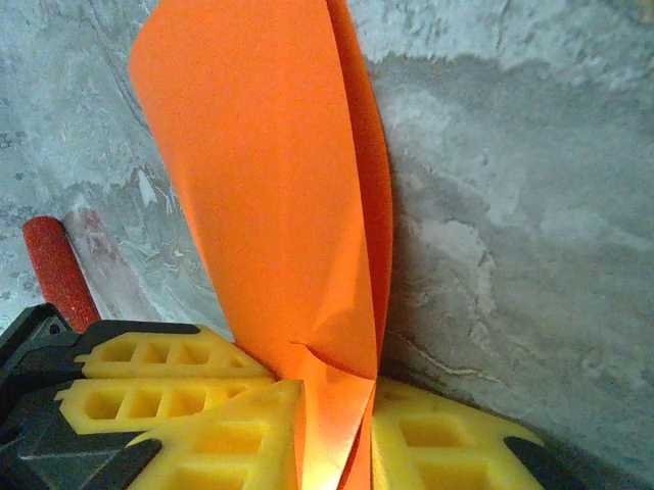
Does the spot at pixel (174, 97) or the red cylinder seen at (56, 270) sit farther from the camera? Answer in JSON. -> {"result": "red cylinder seen at (56, 270)"}
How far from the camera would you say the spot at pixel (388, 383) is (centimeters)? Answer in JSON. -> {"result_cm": 8.5}
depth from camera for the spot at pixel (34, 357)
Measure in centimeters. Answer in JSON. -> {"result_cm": 12.8}
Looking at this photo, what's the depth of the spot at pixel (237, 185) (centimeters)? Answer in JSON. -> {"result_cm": 11.8}
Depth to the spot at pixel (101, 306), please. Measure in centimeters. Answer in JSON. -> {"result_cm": 40.6}
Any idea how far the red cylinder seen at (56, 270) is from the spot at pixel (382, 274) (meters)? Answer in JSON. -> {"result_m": 0.434}
